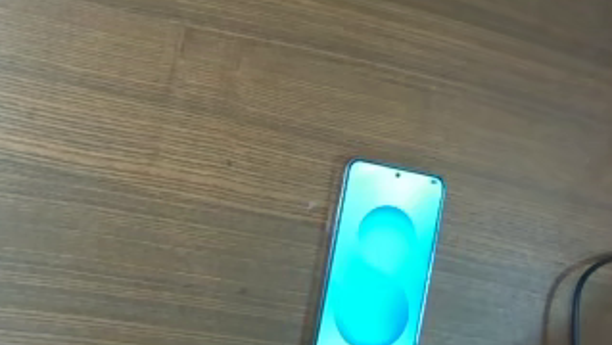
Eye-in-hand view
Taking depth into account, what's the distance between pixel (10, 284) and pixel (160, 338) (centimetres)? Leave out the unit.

9.4

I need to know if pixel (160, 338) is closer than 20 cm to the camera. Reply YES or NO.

NO

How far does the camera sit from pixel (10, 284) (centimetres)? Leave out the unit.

34.1

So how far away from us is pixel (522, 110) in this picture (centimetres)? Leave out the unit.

45.7

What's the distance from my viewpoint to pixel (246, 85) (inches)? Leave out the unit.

15.4

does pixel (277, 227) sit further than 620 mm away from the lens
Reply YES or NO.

NO

